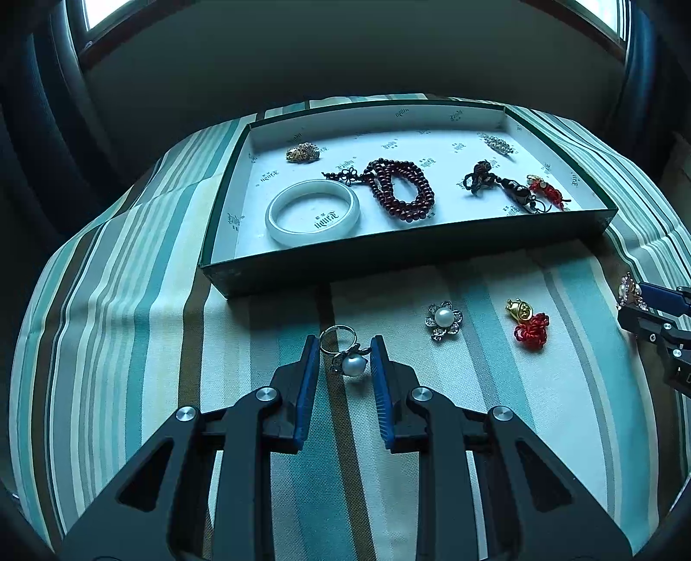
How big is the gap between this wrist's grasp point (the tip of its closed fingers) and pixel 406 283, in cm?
5.4

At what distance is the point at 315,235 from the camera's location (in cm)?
16.8

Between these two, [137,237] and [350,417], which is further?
[137,237]

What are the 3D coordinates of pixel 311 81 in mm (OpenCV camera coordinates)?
(-71, -417, 442)

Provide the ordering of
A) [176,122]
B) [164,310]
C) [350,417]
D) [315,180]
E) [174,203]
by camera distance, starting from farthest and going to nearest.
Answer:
[176,122]
[174,203]
[315,180]
[164,310]
[350,417]

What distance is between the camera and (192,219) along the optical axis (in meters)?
0.212

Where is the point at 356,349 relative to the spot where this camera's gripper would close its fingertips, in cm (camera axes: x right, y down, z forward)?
(0.5, -0.1, -0.6)

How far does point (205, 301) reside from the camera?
0.156 m

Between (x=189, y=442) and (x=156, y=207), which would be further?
(x=156, y=207)

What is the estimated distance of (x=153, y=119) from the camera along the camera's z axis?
0.498 m

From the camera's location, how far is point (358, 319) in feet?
0.470

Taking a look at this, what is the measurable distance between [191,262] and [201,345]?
0.244 feet

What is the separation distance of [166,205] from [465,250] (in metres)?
0.286

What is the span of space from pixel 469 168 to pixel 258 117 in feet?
1.212

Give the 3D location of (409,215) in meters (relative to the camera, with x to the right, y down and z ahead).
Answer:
(0.042, -0.043, 0.168)

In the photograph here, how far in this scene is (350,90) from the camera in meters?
0.455

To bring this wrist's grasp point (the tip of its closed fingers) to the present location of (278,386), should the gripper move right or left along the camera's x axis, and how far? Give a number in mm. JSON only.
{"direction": "left", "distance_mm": 23}

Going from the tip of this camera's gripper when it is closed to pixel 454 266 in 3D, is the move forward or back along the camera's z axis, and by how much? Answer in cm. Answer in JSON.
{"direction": "forward", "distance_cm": 2.6}

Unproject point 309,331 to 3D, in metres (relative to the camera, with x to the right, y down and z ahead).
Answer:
(-0.019, 0.028, 0.142)

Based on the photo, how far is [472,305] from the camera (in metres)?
0.141

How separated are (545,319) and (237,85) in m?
0.674

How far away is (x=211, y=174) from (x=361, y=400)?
1.008ft

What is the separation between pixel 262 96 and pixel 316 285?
532 mm

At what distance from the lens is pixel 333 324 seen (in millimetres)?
142

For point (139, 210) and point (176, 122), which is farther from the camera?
point (176, 122)

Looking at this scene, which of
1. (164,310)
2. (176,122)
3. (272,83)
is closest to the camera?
(164,310)

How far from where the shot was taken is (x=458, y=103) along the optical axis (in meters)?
0.251
